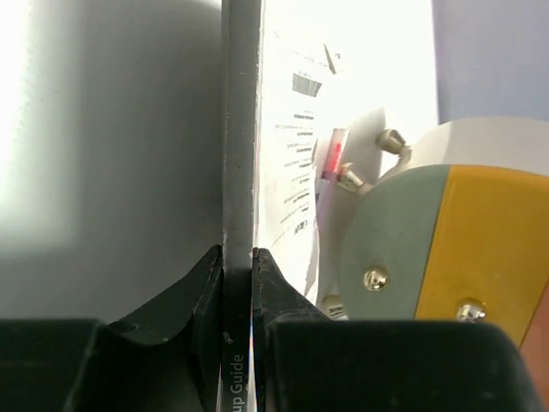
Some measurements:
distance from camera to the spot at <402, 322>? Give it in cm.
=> Approximately 3.5 cm.
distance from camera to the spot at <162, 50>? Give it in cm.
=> Approximately 16.2 cm.
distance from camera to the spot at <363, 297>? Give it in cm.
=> Approximately 37.8 cm.
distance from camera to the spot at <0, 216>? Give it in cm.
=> Approximately 12.0 cm.
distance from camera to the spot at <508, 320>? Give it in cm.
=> Approximately 31.2 cm.
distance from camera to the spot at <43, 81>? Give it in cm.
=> Approximately 12.1 cm.
